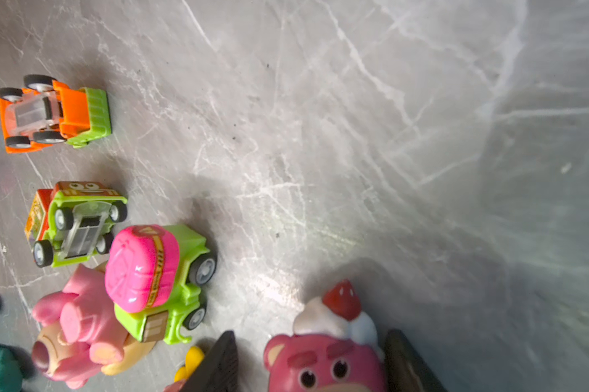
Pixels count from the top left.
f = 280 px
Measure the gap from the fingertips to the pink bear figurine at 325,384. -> Around 1.6 cm
